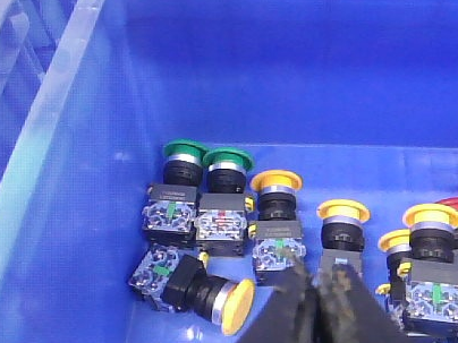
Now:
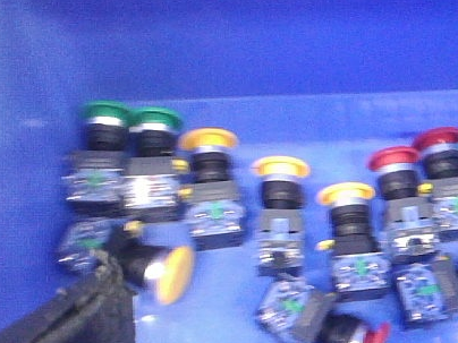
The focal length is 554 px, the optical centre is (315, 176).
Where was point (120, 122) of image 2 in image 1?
[197, 160]
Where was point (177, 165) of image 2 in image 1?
[246, 203]
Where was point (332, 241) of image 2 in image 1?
[389, 286]
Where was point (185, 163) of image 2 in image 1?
[252, 202]
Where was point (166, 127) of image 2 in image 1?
[237, 167]
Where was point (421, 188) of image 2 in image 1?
out of view
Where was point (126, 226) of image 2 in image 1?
[196, 257]
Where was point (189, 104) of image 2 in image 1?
[259, 148]
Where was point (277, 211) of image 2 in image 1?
[338, 251]
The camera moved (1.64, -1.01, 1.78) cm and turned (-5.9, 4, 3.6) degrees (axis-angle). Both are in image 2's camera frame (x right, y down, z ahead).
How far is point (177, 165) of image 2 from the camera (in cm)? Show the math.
Match in image 1: (246, 203)
Lens distortion: small
Corrected for the turn = (246, 203) rotated by (5.9, -4, -3.6) degrees = (206, 151)
Disparity in x = 206 - 177 = 29 px
Pixels from centre = 206 - 315 = -109 px
Depth = (focal length * move right - pixels from centre * move ahead) / disparity = (554 * 1.64 - (-109) * 1.78) / 29 = (908.56 - (-194.02)) / 29 = 1102.58 / 29 = 38.0 cm
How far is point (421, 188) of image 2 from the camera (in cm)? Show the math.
Match in image 1: out of view, so can't triangulate
Depth: about 38.5 cm
